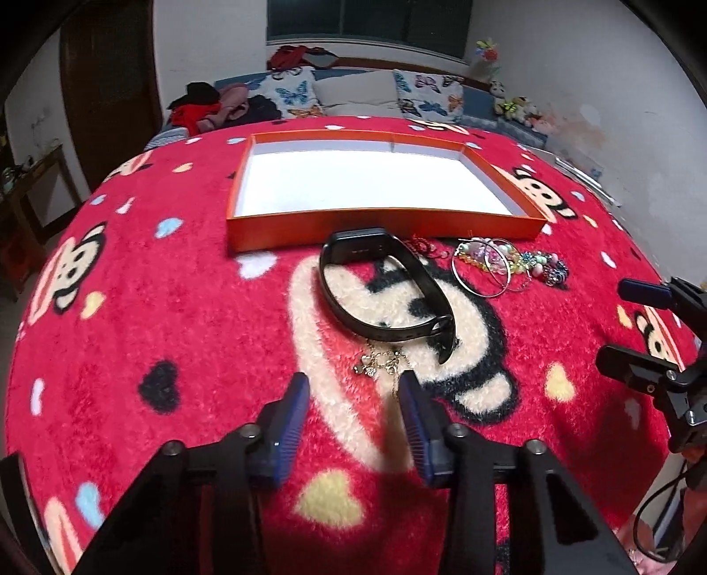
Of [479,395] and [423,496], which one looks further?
[479,395]

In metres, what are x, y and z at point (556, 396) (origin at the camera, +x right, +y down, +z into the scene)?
(0.133, 0.059, 0.135)

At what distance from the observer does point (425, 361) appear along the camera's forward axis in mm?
148

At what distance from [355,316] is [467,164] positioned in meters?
0.318

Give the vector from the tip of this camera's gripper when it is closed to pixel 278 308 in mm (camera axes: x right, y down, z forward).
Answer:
(-46, -34, 31)

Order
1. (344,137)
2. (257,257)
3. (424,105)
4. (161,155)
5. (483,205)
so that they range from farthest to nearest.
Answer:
1. (424,105)
2. (161,155)
3. (344,137)
4. (483,205)
5. (257,257)

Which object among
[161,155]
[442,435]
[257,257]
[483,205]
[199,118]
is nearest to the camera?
[442,435]

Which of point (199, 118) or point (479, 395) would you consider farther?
point (199, 118)

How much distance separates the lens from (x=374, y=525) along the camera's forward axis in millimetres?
94

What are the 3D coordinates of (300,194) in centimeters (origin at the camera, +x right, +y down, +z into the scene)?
(-5.1, -10.6, 23.6)

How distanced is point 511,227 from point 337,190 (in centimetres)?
17.2

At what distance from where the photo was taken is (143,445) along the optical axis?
0.100 m

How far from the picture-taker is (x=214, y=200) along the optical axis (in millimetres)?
234

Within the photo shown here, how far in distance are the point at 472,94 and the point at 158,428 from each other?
2.559 metres

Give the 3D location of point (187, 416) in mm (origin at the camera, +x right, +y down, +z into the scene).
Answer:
(-88, 58, 115)

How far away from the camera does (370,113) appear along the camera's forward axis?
1471 millimetres

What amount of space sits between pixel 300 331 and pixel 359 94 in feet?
6.108

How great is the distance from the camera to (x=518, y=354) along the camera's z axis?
0.503ft

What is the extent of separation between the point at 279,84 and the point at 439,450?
1.866 meters

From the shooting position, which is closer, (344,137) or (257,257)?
(257,257)

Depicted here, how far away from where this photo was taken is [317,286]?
174 mm

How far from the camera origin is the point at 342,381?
0.137 meters

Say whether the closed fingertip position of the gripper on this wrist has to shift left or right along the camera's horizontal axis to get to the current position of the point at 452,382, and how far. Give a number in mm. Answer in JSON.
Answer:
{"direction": "right", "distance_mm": 55}

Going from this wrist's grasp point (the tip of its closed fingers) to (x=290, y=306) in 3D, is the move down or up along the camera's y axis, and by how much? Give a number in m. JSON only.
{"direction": "up", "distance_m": 0.036}

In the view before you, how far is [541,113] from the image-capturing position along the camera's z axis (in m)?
1.371

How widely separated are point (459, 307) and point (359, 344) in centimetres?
7.4

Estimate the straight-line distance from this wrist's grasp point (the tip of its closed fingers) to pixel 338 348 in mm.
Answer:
23
